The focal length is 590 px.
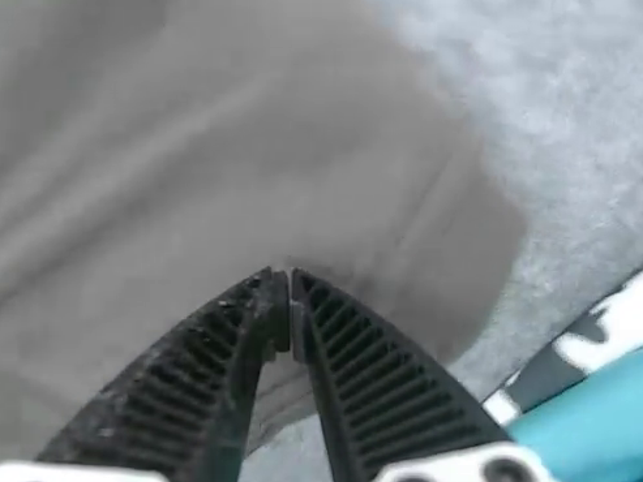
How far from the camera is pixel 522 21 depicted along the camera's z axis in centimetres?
14.0

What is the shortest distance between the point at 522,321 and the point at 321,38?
97 mm

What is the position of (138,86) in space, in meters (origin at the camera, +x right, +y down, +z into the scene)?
(-0.043, -0.036, 0.138)

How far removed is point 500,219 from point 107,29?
108 mm

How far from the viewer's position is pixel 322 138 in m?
0.144

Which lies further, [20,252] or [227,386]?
[20,252]

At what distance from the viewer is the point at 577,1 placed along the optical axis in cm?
14.0

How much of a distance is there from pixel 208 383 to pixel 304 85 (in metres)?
0.074

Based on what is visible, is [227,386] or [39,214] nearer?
[227,386]

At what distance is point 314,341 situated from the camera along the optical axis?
0.112 m

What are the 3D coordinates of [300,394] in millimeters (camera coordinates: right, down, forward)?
(-6, 42, 165)

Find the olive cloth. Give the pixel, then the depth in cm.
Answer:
(110, 98), 13.8 cm

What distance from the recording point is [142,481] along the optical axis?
0.076 m

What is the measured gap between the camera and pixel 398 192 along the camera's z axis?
5.83 inches

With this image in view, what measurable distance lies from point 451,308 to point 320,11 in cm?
8.5

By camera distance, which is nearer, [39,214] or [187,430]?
[187,430]

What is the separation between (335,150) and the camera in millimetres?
145

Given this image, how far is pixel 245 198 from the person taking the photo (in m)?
0.148
